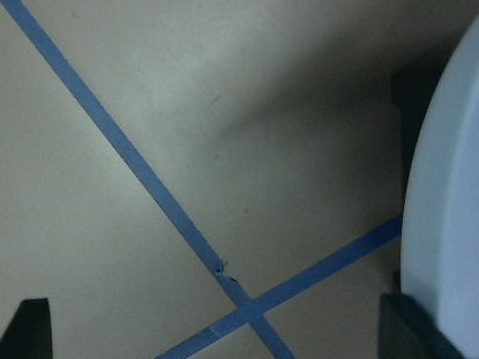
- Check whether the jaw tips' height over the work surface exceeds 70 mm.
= Yes
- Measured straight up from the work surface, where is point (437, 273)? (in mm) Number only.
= 131
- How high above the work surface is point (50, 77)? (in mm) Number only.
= 0
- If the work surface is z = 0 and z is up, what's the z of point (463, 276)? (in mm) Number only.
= 120
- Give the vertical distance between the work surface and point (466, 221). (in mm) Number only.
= 118
